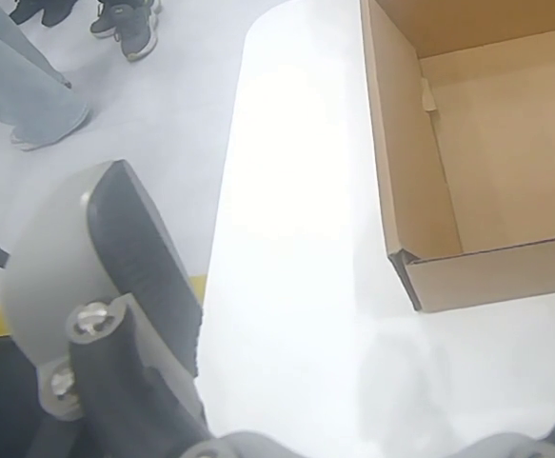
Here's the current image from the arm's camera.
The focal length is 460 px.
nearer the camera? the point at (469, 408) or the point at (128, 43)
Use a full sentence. Between the point at (469, 408) and the point at (128, 43), the lens is nearest to the point at (469, 408).
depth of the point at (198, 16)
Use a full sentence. From the lens, the point at (198, 16) is about 1.90 meters away.
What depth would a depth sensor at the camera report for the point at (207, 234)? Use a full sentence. As far as I can tell, the point at (207, 234) is 1.28 meters from the camera.
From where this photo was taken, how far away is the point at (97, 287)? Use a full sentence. The distance from the camera to the point at (97, 287) is 0.09 meters.
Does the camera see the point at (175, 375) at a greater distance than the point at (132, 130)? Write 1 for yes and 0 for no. 0
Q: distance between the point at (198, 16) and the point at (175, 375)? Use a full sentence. The real-world distance between the point at (198, 16) and the point at (175, 375) is approximately 2.05 meters.
